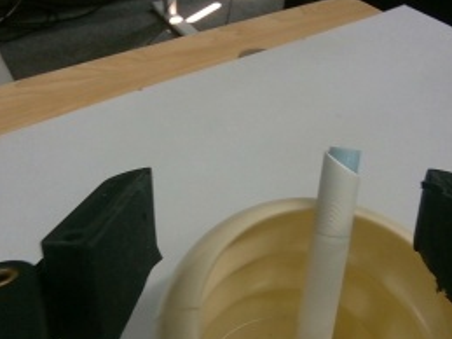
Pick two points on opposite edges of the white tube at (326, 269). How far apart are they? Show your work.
Physical size ≈ 1.1 cm
Endpoints: (310, 267), (344, 272)
Apparent size = √((344 - 310)² + (272 - 267)²) = 34 px
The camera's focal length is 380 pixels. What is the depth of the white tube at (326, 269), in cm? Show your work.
Distance = focal length · physical size / apparent size = 380 · 1.1 / 34 = 12.3 cm
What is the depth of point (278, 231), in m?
0.137
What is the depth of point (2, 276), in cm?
6.6
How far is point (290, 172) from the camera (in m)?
0.280
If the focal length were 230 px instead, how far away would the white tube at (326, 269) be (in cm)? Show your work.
Distance = focal length · physical size / apparent size = 230 · 1.1 / 34 = 7.4 cm
